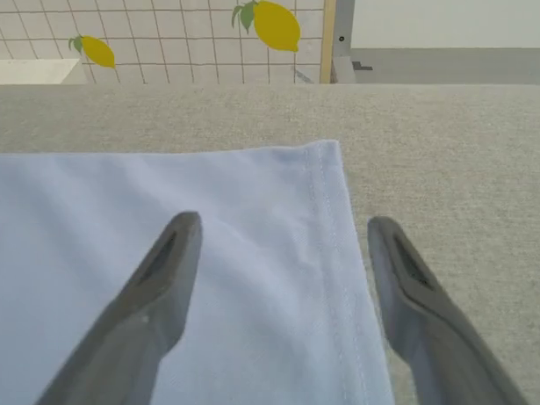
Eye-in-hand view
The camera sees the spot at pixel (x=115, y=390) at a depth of 6.6 centimetres.
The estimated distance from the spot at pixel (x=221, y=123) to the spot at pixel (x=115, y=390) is 21.4 centimetres.
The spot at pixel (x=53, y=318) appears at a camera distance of 16.3 centimetres.
